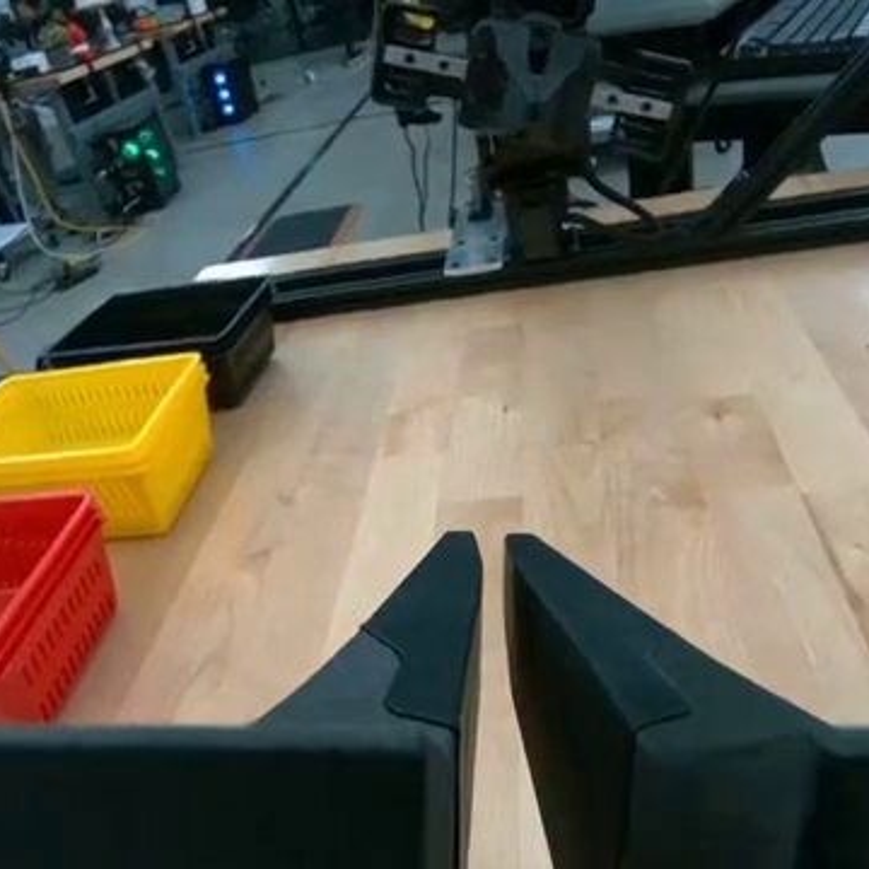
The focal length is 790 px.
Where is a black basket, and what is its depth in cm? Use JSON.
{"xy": [146, 324], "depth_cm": 65.7}
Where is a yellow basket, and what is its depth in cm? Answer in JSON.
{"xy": [102, 426], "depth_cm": 54.5}
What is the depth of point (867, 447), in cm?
41.1
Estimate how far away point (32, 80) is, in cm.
377.6
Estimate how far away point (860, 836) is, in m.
0.04
